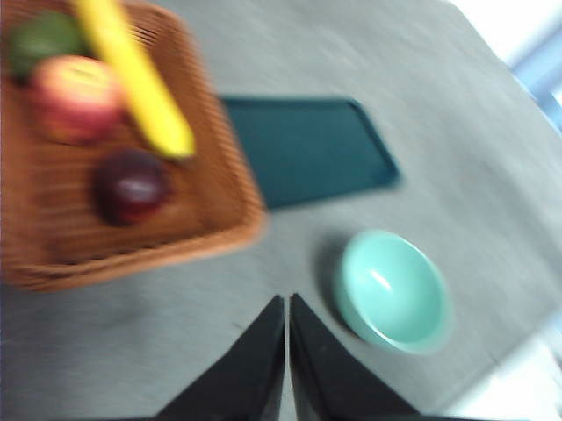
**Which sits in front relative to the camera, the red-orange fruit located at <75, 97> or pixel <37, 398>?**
pixel <37, 398>

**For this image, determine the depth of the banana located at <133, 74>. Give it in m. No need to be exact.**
0.38 metres

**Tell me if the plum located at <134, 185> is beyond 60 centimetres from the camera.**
no

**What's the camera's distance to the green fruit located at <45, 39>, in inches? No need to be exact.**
14 inches

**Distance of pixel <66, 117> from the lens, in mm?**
318 millimetres

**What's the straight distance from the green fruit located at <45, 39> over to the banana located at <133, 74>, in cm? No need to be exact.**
7 centimetres

